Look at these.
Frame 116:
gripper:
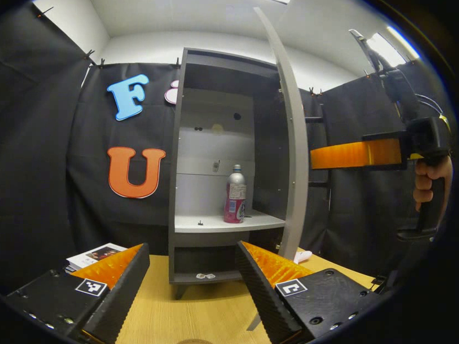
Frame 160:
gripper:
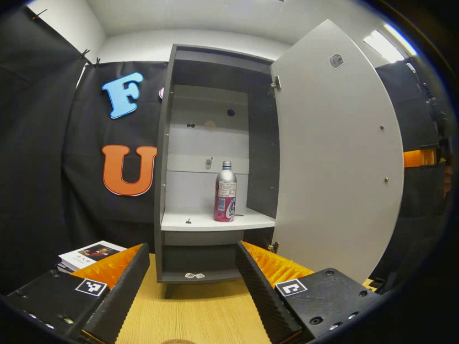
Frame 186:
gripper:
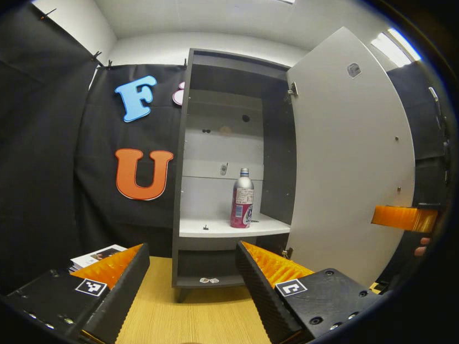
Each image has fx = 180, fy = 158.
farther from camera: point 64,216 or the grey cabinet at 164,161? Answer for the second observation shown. Point 64,216.
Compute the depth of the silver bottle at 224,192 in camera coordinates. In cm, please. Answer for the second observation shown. 49.0cm.
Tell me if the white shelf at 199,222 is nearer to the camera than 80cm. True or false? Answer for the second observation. True.
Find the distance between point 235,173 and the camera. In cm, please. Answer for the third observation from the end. 53.1cm.
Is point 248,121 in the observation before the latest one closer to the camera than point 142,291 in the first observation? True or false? False.
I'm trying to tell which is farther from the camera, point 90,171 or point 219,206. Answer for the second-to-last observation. Point 90,171.
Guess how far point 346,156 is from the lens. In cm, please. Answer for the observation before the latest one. 29.4cm.
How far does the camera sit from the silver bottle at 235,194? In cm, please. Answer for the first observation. 50.8cm.
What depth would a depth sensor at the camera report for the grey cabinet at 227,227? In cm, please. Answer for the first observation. 45.1cm.
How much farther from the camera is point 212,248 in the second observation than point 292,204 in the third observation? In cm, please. 14.0cm.
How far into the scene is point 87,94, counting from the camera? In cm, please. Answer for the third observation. 69.6cm.
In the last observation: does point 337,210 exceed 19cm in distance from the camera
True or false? True.
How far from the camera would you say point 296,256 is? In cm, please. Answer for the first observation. 69.0cm.
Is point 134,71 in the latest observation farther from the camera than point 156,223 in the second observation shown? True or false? True.
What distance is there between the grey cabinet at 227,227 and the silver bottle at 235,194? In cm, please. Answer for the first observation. 11.2cm.
